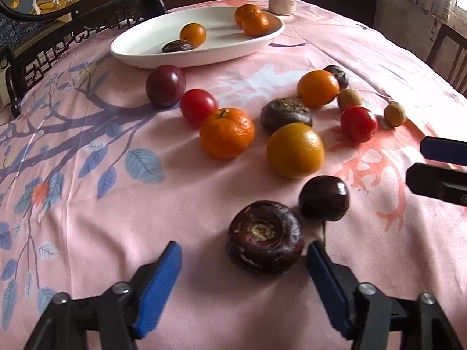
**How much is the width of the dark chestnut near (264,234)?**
3.9 cm

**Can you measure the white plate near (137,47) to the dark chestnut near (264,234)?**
34.1 cm

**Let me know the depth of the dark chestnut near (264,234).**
11.1 cm

